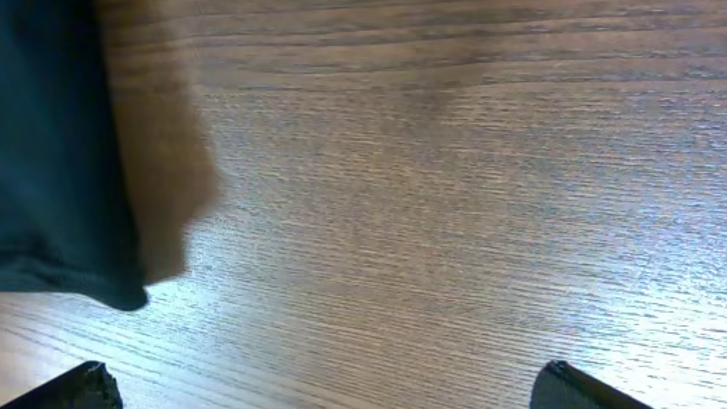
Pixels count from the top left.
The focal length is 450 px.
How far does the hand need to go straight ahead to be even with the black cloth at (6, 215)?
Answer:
147 mm.
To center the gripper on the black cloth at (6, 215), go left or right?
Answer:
Left.
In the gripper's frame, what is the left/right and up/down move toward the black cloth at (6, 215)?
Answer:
171 mm left / 27 mm down.
